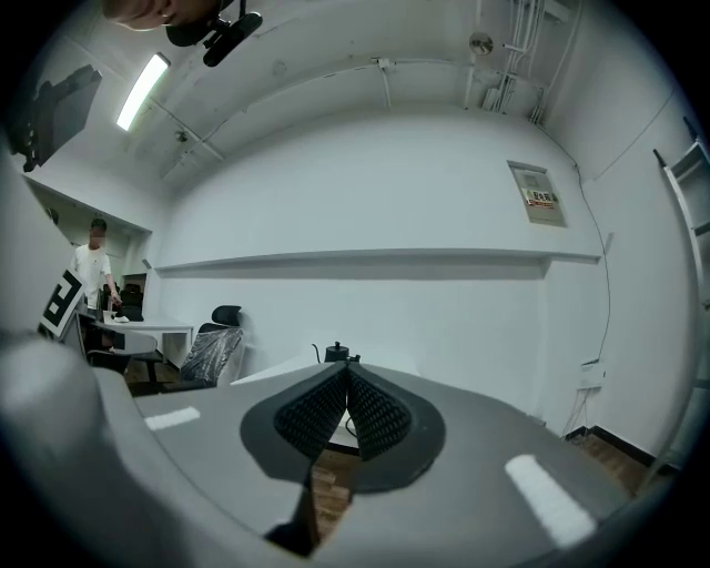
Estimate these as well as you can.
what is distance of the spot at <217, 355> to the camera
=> Close to 37.3 inches.
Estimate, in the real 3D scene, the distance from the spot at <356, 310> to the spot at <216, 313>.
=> Straight line: 48.0 inches.
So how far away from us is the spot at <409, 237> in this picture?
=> 36.2 inches.
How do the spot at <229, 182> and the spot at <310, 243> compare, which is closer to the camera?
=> The spot at <310, 243> is in front.
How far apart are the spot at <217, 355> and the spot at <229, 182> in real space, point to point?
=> About 70.3 inches.
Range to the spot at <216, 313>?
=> The spot at <216, 313> sits about 47.6 inches away.
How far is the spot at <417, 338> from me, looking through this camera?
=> Maybe 38.5 inches.
